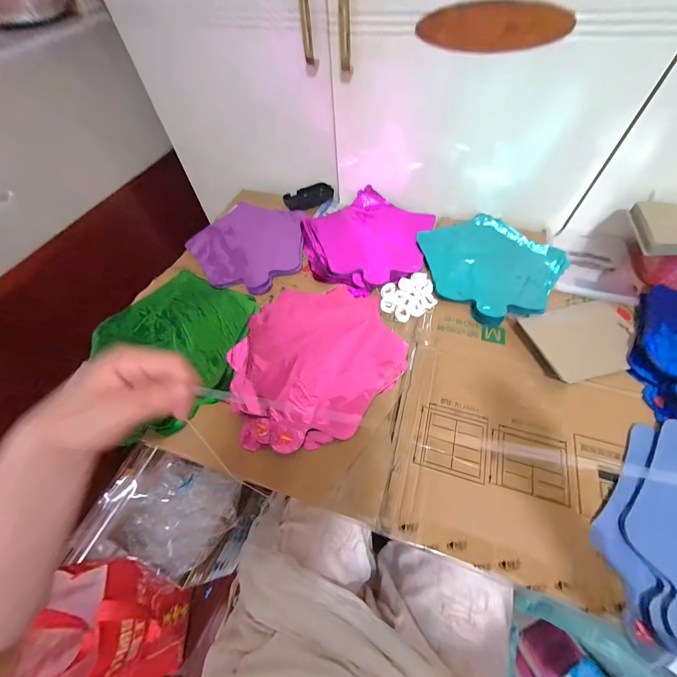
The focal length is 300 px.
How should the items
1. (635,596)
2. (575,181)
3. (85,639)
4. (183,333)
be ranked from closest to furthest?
(635,596) → (183,333) → (575,181) → (85,639)

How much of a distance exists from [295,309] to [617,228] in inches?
23.69

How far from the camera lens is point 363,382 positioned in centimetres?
41.3

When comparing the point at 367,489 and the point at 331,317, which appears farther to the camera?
the point at 331,317

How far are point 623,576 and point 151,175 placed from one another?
123.9cm

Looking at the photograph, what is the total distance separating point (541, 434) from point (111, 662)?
3.007 feet

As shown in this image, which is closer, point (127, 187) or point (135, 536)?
point (135, 536)

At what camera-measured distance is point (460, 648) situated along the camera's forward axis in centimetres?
36.2

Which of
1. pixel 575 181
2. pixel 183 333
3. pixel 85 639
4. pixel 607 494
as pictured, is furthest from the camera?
pixel 85 639

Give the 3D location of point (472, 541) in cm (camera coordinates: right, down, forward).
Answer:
(14.2, 21.6, 31.9)

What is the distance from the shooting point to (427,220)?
2.128 feet

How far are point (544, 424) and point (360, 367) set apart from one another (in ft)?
0.797

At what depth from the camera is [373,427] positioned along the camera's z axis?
0.387 m

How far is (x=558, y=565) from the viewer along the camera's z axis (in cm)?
30.4

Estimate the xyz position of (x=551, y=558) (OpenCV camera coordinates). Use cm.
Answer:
(21.8, 22.5, 30.7)

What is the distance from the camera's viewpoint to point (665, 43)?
388 millimetres

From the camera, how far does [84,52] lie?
32.10 inches

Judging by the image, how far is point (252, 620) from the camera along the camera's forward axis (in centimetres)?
40.7

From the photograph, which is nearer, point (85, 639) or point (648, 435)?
point (648, 435)

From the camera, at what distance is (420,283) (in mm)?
510

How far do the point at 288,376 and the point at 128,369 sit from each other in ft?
0.777

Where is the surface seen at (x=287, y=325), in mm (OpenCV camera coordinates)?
(-80, -21, 474)

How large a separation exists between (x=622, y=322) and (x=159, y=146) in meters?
1.520
